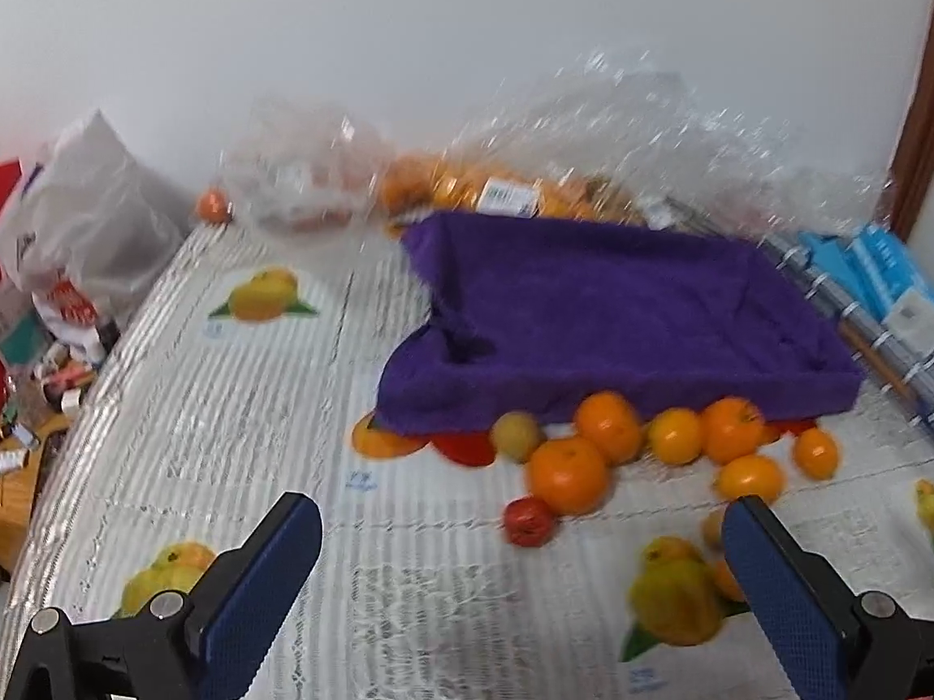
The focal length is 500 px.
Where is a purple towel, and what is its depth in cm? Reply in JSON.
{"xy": [545, 313], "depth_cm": 37.5}
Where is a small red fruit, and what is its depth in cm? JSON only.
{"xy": [527, 518], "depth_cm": 22.7}
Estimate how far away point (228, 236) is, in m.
0.409
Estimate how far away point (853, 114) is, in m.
0.557
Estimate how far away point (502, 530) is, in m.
0.237
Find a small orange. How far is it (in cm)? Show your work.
Location: (603, 419)
Edge pixels: (584, 400), (639, 451)
Size in pixels = sqrt((639 - 584)**2 + (451 - 400)**2) = 75 px
True size ~ 4.2 cm
Depth = focal length * true size / size in pixels = 500 * 4.2 / 75 = 28.0 cm
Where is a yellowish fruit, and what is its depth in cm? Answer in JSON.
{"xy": [676, 606], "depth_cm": 21.2}
